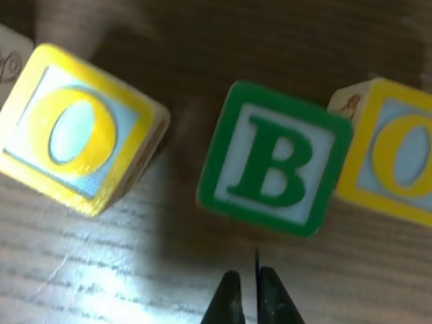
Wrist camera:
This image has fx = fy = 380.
(1) What is the depth value of the table @ x=13, y=308? I need it in cm. Leave out the unit.
Solution: 12.0
(2) What is the depth value of the spot at x=249, y=310? I need it in cm. Leave out the unit.
Solution: 12.0
(3) What is the depth value of the spot at x=47, y=176? I need it in cm. Leave out the unit.
Solution: 8.7
(4) What is the depth value of the spot at x=378, y=150? I need it in cm. Leave out the unit.
Solution: 8.6
